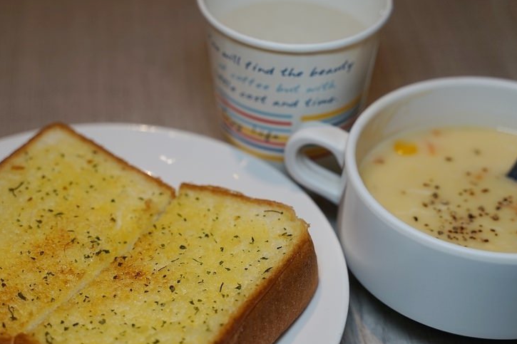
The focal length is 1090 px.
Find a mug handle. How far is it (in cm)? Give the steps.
Position in the image: (312, 169)
Endpoints: (309, 122), (324, 197)
Apparent size = sqrt((324 - 309)^2 + (197 - 122)^2) = 76 px
Real size ≈ 3.0 cm
Distance from the camera = focal length * real size / apparent size = 1090 * 3.0 / 76 = 43.0 cm
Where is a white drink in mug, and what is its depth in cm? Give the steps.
Position in the image: (293, 21)
Endpoints: (219, 18), (364, 27)
Apparent size = sqrt((364 - 219)^2 + (27 - 18)^2) = 145 px
Real size ≈ 6.2 cm
Distance from the camera = focal length * real size / apparent size = 1090 * 6.2 / 145 = 46.6 cm
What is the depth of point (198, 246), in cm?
39.9
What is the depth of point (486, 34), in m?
0.566
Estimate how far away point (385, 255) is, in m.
0.387
